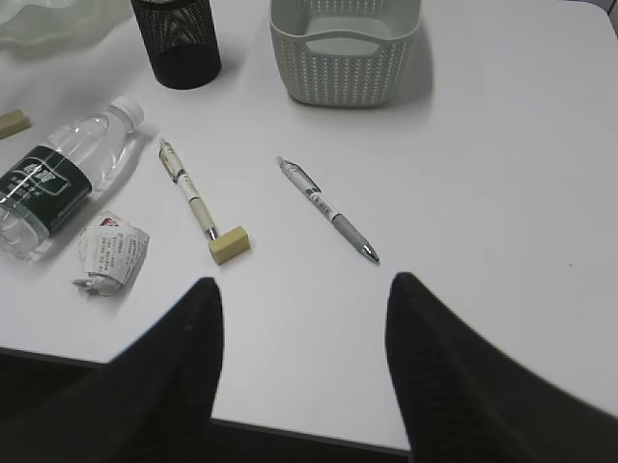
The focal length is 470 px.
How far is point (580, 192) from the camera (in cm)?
43.2
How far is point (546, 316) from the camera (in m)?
0.36
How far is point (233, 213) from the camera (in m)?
0.42
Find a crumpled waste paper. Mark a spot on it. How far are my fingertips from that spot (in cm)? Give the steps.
Where the fingertips would meet: at (306, 313), depth ~ 12.1 cm
Crumpled waste paper: at (109, 252), depth ~ 36.5 cm
Forward = object depth - fingertip depth = 36.5 - 12.1 = 24.4 cm
Right of the fingertips ~ -15.3 cm
Down from the fingertips ~ 0.4 cm
Total distance = sqrt(forward**2 + right**2 + down**2) = sqrt(24.4**2 + (-15.3)**2 + 0.4**2) = 28.8 cm
